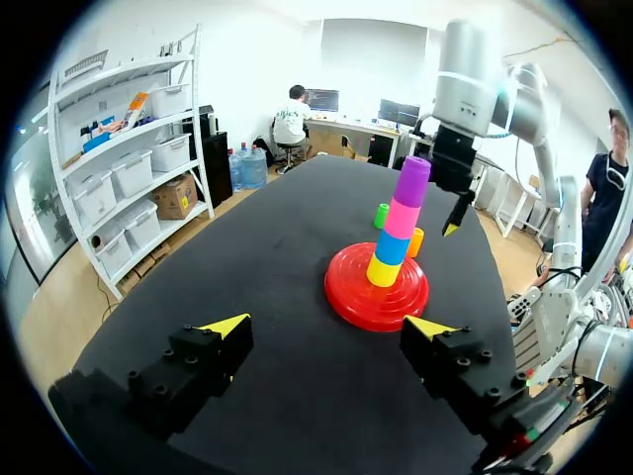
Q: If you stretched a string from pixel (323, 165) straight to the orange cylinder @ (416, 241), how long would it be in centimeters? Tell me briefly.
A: About 54.4 cm.
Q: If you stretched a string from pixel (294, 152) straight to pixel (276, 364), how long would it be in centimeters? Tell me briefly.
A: About 288.7 cm.
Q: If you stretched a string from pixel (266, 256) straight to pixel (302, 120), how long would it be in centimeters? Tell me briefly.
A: About 236.4 cm.
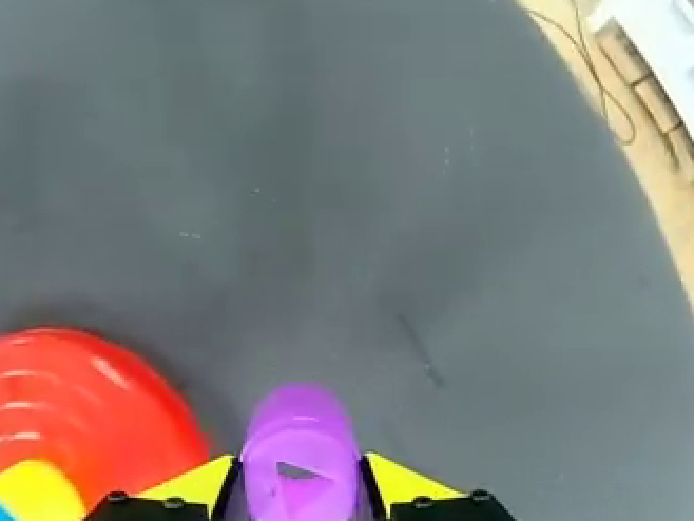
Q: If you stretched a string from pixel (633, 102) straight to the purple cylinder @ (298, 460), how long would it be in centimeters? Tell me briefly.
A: About 154.2 cm.
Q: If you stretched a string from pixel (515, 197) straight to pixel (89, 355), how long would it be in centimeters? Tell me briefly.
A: About 23.2 cm.
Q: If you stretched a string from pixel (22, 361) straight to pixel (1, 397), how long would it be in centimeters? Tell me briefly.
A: About 2.4 cm.
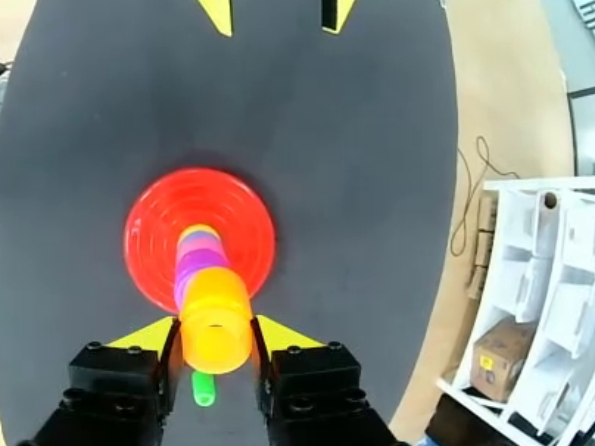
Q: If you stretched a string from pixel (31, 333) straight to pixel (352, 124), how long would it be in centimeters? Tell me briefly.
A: About 51.7 cm.
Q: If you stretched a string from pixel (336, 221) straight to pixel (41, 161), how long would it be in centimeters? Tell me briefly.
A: About 37.8 cm.
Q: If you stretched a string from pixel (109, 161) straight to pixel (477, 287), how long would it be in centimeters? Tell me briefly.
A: About 178.7 cm.
